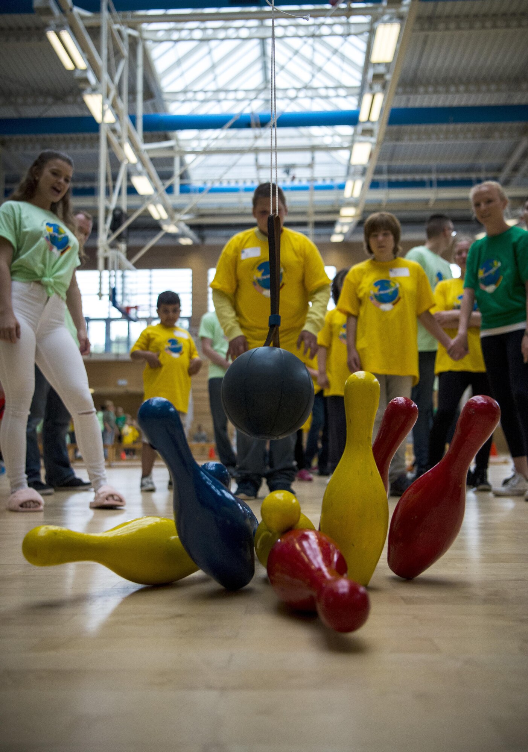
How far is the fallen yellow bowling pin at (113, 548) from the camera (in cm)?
112.5
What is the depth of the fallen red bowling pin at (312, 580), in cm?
89.8
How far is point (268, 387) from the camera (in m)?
1.342
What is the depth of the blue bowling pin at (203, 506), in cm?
105.4
